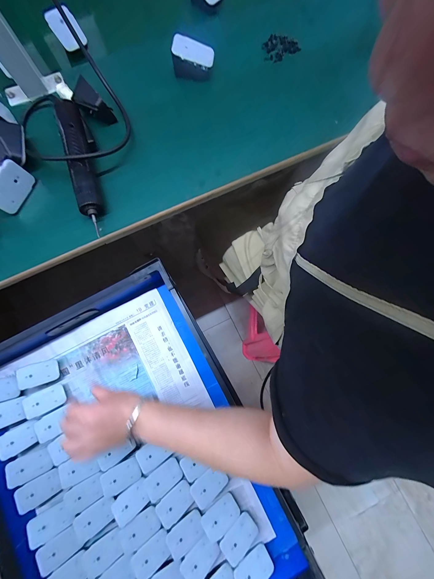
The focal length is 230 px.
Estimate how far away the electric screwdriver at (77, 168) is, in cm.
35.1
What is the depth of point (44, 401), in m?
0.462
